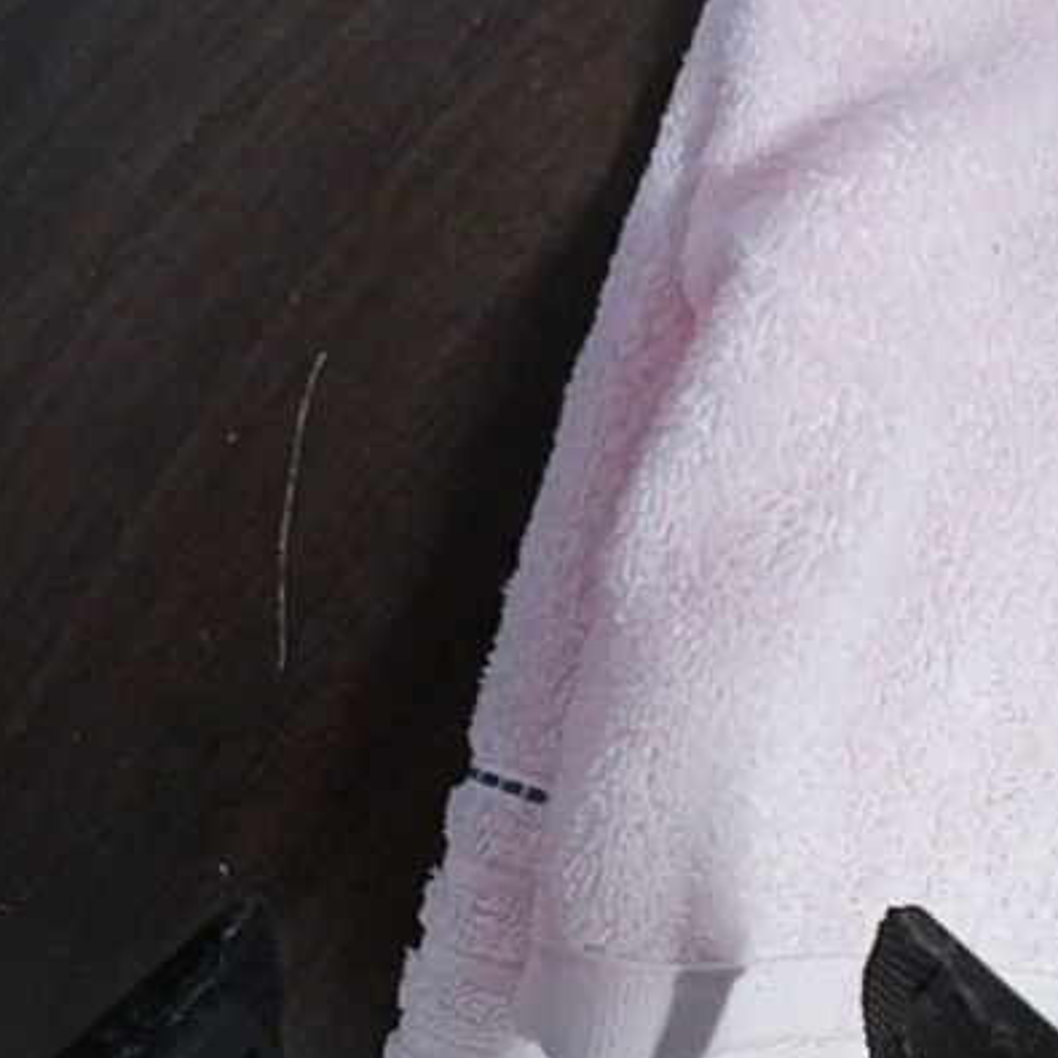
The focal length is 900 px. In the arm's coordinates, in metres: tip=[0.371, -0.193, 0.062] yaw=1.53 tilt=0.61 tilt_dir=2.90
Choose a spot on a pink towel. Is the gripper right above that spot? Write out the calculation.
Pink towel: pixel (866, 630)
Spot straight below the gripper: (553, 917)
Error right in the image ≈ 0.050 m
Error up in the image ≈ 0.039 m
Image right, in the arm's axes = (cos(yaw), sin(yaw)) = (cos(1.53), sin(1.53)) = (0.041, 0.999)
Image up, in the arm's axes = (-sin(yaw), cos(yaw)) = (-0.999, 0.041)
Move = error right × image right + error up × image up = 0.050 × (0.041, 0.999) + 0.039 × (-0.999, 0.041) = (-0.037, 0.052) m
Goal = tip + move = (0.371, -0.193) + (-0.037, 0.052) = (0.334, -0.141) m
Length of the move = √((-0.037)² + 0.052²) = 0.064 m
Lined up (within 0.02 m)? 0.064 ≥ 0.02, so no
